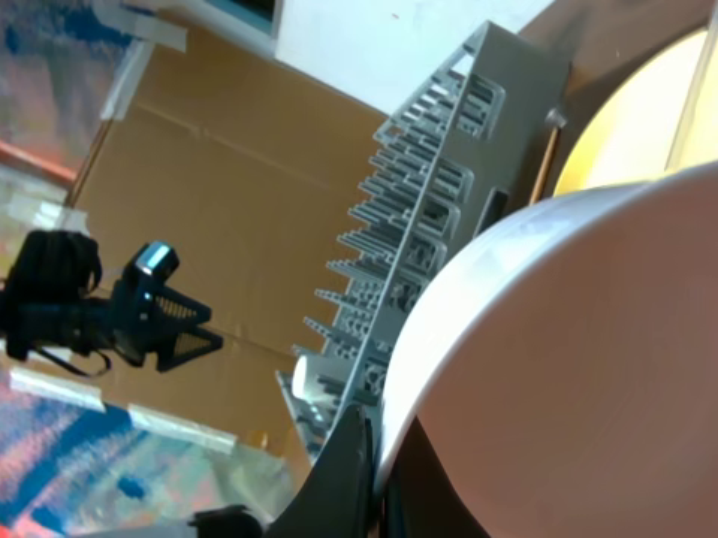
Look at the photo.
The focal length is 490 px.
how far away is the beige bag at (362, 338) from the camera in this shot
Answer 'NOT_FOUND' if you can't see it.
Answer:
NOT_FOUND
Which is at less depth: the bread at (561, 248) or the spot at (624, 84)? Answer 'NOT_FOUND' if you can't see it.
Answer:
NOT_FOUND
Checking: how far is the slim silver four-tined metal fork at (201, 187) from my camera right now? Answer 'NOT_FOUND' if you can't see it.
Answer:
NOT_FOUND
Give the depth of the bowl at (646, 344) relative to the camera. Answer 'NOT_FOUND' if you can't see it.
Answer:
123 millimetres
